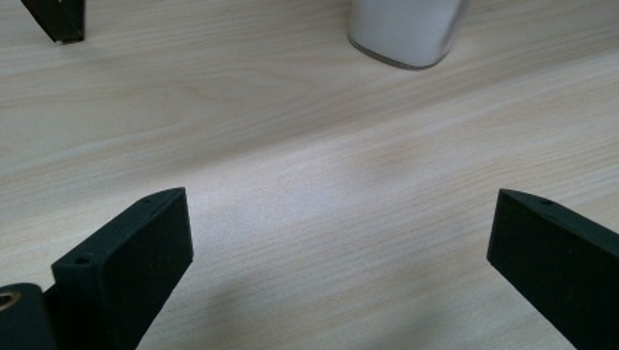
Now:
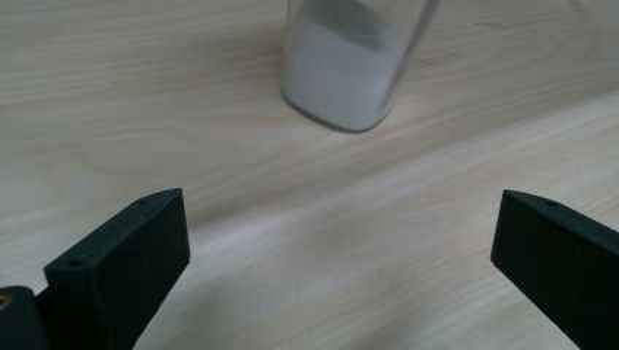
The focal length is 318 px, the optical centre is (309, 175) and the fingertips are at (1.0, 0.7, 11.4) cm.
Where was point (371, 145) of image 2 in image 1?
[432, 79]
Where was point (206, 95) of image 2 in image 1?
[283, 42]
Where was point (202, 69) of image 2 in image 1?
[278, 22]
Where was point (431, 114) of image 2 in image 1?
[490, 53]
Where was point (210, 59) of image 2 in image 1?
[285, 13]
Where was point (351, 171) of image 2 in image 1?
[410, 101]
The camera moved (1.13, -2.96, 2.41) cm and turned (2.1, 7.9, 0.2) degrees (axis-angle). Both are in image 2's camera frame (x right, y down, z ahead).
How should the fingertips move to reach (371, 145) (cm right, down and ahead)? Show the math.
In image 1: (432, 79)
Lens distortion: small
Without the rotation = (432, 79) rotated by (-2.1, -7.9, -0.2) degrees = (383, 95)
Parallax in y = 95 - 145 = -50 px
Pixels from centre = 95 - 175 = -80 px
Depth = (focal length * move down - pixels from centre * move ahead) / parallax = (318 * (-2.96) - (-80) * 2.41) / (-50) = (-941.28 - (-192.8)) / (-50) = -748.48 / (-50) = 15.0 cm
Right of the camera = (x - centre x) * depth / focal length = (371 - 309) * 15.0 / 318 = 2.9 cm
Down from the camera = (y - centre y) * depth / focal length = (145 - 175) * 15.0 / 318 = -1.4 cm
Offset = (right, down, depth) - fingertips = (2.9, -1.4, 15.0) - (1.0, 0.7, 11.4) = (1.9, -2.1, 3.6) cm
Between the fingers? no
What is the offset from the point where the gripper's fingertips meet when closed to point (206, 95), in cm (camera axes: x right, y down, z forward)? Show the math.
In image 1: (283, 42)
Lens distortion: small
Without the rotation = (283, 42) rotated by (-2.1, -7.9, -0.2) degrees = (238, 53)
Parallax in y = 53 - 95 = -42 px
Pixels from centre = 53 - 175 = -122 px
Depth = (focal length * move down - pixels from centre * move ahead) / parallax = (318 * (-2.96) - (-122) * 2.41) / (-42) = (-941.28 - (-294.02)) / (-42) = -647.26 / (-42) = 15.4 cm
Right of the camera = (x - centre x) * depth / focal length = (206 - 309) * 15.4 / 318 = -5.0 cm
Down from the camera = (y - centre y) * depth / focal length = (95 - 175) * 15.4 / 318 = -3.9 cm
Offset = (right, down, depth) - fingertips = (-5.0, -3.9, 15.4) - (1.0, 0.7, 11.4) = (-6.0, -4.6, 4.0) cm
Between the fingers? no
